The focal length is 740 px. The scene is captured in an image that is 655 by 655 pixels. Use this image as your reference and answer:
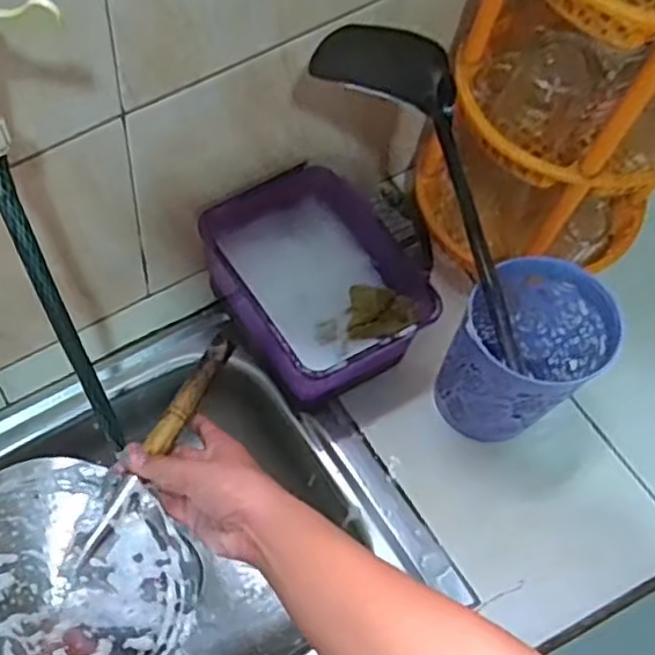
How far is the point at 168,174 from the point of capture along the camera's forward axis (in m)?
0.686

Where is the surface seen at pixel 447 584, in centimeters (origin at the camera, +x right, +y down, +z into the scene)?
(10.8, 24.3, 69.3)

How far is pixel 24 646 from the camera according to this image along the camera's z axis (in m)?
0.540

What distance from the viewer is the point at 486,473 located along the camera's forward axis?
0.786 m

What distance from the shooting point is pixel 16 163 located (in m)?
0.564

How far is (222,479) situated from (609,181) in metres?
0.398

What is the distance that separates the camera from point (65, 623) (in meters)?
0.537

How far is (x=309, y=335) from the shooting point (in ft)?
2.407

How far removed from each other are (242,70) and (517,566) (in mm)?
519

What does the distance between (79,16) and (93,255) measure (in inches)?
9.27

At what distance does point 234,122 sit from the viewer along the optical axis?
689 millimetres

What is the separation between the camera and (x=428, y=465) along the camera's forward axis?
0.806 meters

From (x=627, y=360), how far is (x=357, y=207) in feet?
1.487

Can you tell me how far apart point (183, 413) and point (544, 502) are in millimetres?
369

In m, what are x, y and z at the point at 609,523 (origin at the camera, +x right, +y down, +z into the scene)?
(0.261, 0.195, 0.754)

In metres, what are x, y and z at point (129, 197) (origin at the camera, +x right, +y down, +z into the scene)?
(-0.183, -0.113, 0.675)

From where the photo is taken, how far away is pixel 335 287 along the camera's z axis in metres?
0.773
